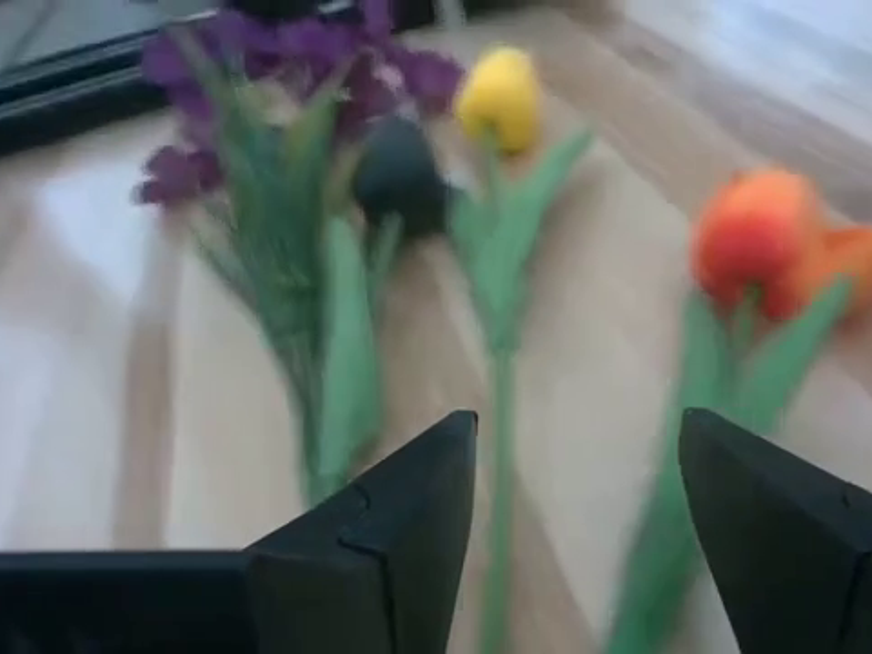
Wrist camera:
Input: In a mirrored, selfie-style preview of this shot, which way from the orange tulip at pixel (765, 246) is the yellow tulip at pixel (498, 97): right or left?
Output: Right
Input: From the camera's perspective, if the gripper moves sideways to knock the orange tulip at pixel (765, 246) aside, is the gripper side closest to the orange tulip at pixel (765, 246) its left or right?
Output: Right
